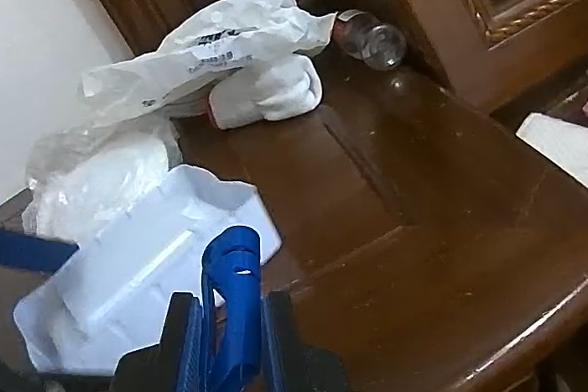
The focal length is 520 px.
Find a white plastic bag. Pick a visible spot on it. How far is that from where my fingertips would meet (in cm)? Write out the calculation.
Where the fingertips would meet: pixel (235, 317), depth ≈ 12.9 cm
White plastic bag: pixel (258, 26), depth ≈ 28.6 cm
Forward = object depth - fingertip depth = 28.6 - 12.9 = 15.7 cm
Right of the fingertips ≈ 1.5 cm
Down from the fingertips ≈ -12.0 cm
Distance = √(forward² + right² + down²) = √(15.7² + 1.5² + (-12.0)²) = 19.8 cm
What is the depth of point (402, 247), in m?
0.185
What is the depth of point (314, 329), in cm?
17.5
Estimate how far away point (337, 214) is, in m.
0.222
